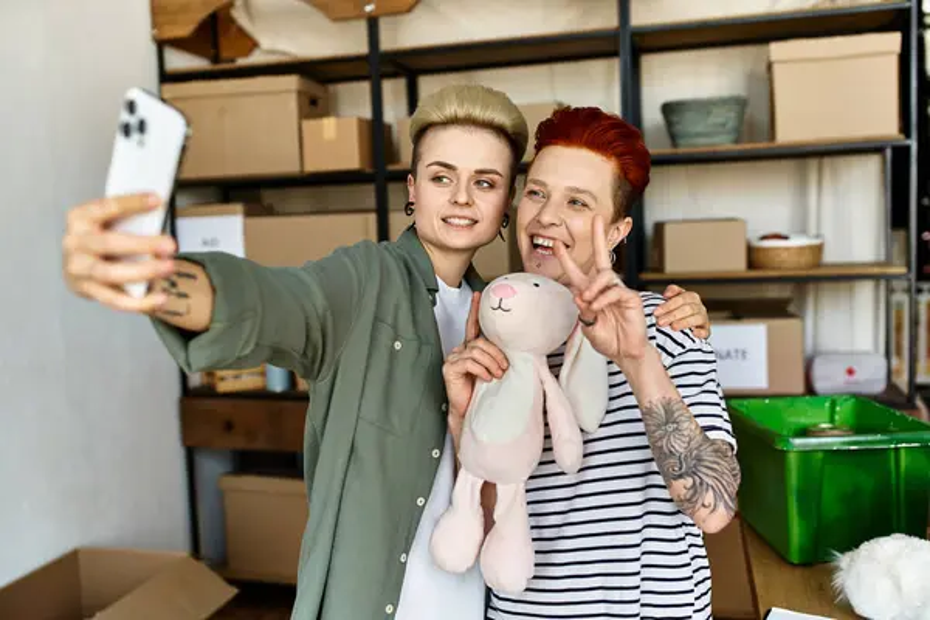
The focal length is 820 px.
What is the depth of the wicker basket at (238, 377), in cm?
301.8
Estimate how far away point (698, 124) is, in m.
2.602
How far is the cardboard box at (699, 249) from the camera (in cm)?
261.3
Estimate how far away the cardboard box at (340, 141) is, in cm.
281.8
